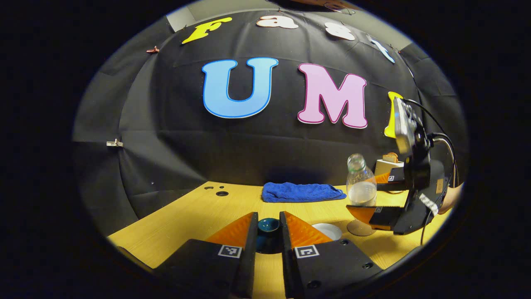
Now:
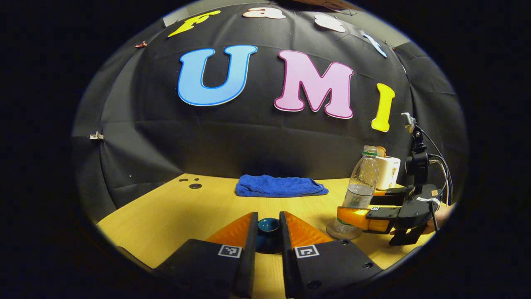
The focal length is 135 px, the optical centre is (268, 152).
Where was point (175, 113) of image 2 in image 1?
[200, 123]
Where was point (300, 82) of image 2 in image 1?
[320, 95]
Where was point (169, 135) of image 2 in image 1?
[194, 144]
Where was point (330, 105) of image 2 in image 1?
[347, 116]
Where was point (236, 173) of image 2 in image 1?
[260, 181]
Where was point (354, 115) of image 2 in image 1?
[368, 124]
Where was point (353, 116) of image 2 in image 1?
[367, 125]
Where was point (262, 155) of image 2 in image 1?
[286, 164]
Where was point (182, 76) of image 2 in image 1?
[207, 87]
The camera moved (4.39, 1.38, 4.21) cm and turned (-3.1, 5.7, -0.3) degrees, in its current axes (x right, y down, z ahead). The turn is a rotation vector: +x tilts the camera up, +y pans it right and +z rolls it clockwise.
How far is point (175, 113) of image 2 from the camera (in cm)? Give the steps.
Same point in image 1: (200, 123)
Lens distortion: too large to triangulate
Estimated depth: about 43.9 cm
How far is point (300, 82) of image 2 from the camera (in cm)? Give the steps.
Same point in image 1: (320, 95)
Lens distortion: too large to triangulate
Estimated depth: about 44.4 cm
